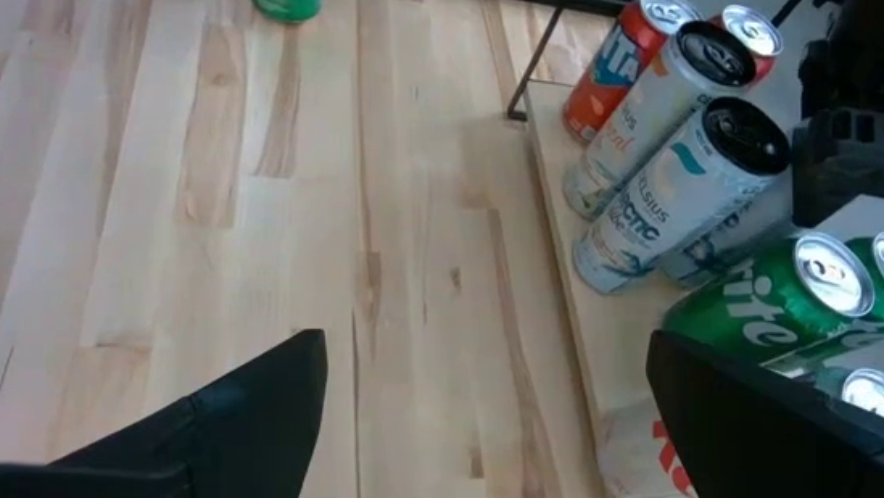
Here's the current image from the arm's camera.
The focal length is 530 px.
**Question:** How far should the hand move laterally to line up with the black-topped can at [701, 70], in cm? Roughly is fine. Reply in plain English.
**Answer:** Lining my fingers up with the black-topped can at [701, 70] takes a sideways move of 14 centimetres to the right.

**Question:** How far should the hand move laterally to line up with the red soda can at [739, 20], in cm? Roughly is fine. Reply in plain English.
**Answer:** Lining my fingers up with the red soda can at [739, 20] takes a sideways move of 21 centimetres to the right.

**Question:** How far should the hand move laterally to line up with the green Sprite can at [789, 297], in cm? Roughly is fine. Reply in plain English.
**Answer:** Lining my fingers up with the green Sprite can at [789, 297] takes a sideways move of 18 centimetres to the right.

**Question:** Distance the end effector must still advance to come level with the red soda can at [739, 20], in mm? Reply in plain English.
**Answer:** Along the tool axis, the red soda can at [739, 20] sits beyond the tool tip by 345 millimetres.

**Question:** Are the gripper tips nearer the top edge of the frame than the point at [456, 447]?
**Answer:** Yes.

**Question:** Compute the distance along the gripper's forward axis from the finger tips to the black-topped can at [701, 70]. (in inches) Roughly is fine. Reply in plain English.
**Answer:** The forward offset of the black-topped can at [701, 70] from the gripper's fingertips along the gripper's pointing direction is 9 inches.

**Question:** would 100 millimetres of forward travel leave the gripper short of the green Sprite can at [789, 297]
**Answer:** yes

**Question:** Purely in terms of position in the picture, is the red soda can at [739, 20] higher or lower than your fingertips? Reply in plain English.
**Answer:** The red soda can at [739, 20] is higher in the picture.

